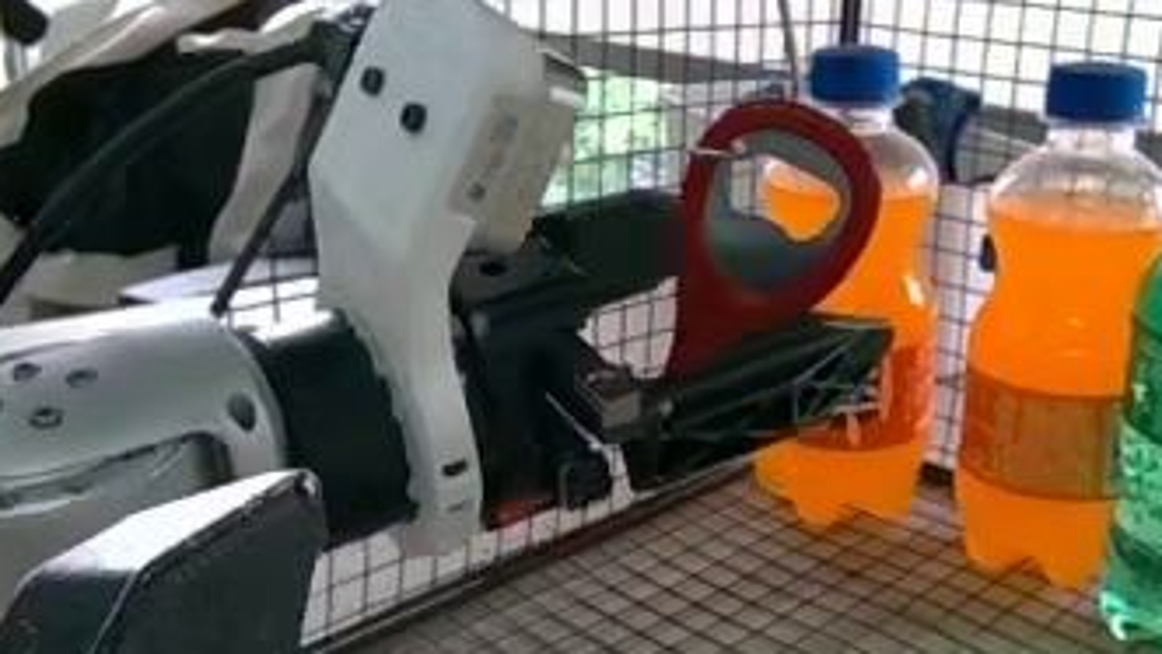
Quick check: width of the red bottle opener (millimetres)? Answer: 41 millimetres
